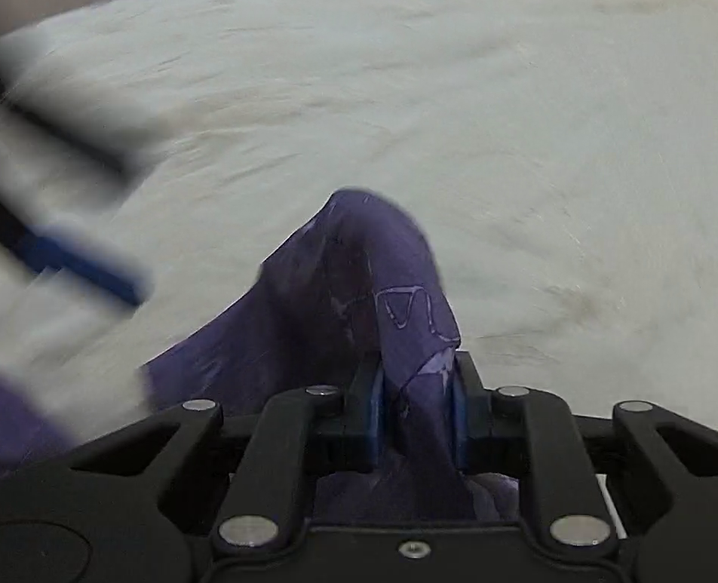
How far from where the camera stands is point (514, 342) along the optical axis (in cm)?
32.0

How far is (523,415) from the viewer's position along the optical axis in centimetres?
9.1

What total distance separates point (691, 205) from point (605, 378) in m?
0.205

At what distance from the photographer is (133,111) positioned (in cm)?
48.5

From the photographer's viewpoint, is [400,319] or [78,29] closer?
[400,319]

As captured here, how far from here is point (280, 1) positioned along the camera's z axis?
0.678 m

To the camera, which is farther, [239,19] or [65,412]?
[239,19]

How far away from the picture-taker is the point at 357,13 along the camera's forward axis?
0.646m

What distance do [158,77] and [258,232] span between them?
0.276 m

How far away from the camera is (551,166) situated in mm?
437

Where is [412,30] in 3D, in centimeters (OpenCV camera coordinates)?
(6.0, -31.0, 61.7)

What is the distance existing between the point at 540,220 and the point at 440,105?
175 mm

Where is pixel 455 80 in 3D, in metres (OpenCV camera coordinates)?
(0.095, -0.213, 0.534)

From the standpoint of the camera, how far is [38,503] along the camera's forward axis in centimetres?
6.1

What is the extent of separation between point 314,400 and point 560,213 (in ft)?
1.127

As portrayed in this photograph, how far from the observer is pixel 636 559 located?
5.2 centimetres

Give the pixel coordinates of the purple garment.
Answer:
(370,286)

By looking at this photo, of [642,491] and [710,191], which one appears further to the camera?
[710,191]

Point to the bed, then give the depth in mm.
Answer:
[638, 120], 491 mm
